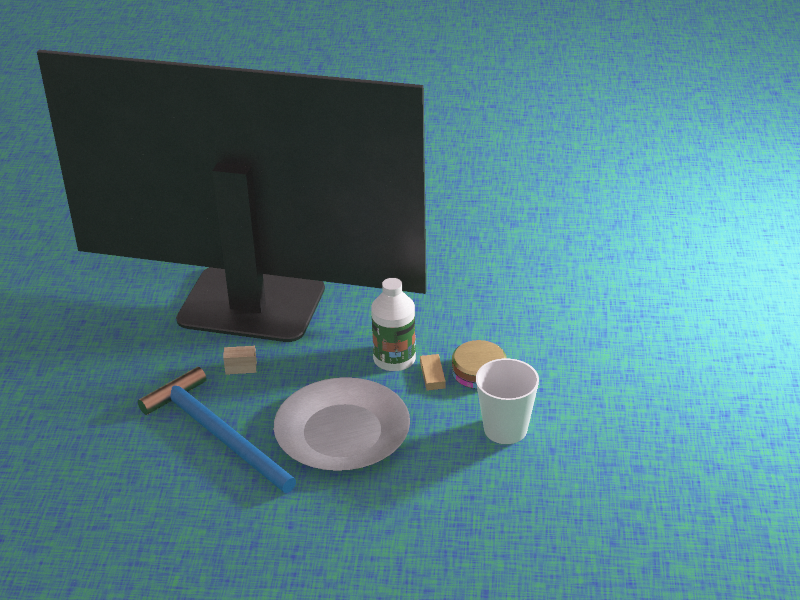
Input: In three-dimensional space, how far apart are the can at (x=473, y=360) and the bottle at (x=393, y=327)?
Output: 0.13 metres
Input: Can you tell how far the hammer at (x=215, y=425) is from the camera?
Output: 1.98 metres
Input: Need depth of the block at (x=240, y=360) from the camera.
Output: 2.09 metres
